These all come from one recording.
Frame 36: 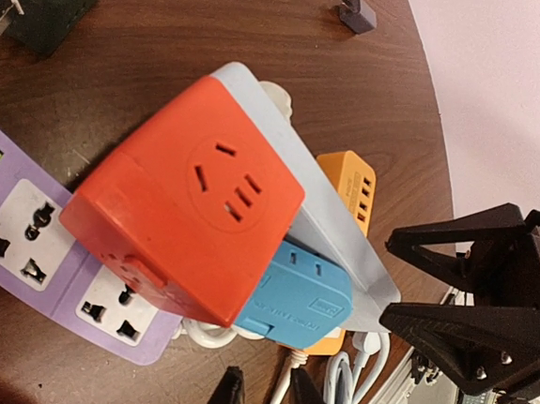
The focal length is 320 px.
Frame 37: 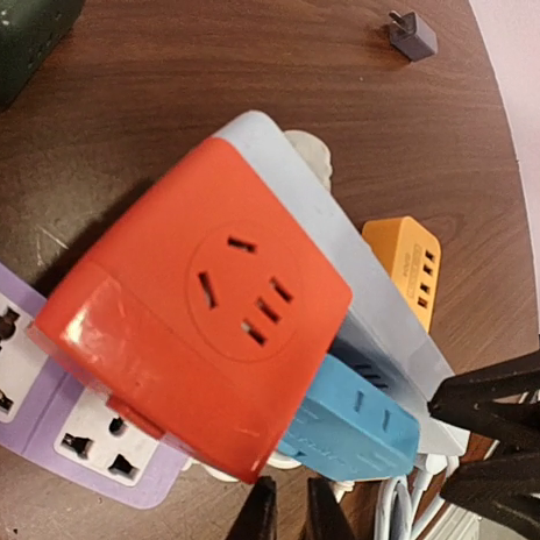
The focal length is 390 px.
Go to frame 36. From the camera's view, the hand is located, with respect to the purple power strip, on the right.
